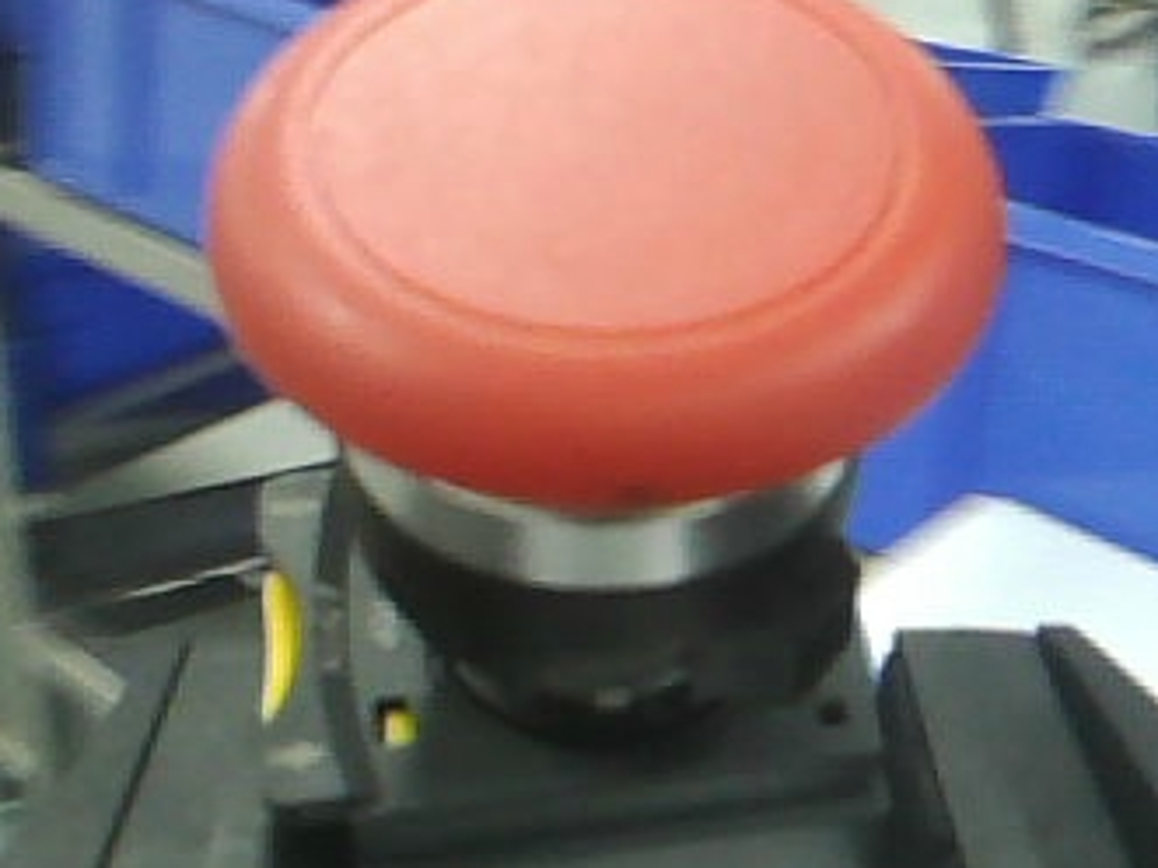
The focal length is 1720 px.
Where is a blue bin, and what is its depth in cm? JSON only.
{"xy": [162, 26], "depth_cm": 105.9}
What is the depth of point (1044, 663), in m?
0.107
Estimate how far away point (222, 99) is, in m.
1.039
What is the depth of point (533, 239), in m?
0.089
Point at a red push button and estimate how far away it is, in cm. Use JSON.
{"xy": [596, 218], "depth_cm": 9.0}
